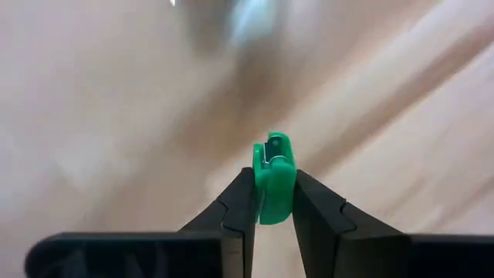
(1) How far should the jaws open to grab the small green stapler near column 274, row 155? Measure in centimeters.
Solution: 1.4 centimeters
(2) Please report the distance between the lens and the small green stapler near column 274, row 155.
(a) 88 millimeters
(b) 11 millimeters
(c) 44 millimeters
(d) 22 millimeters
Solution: a
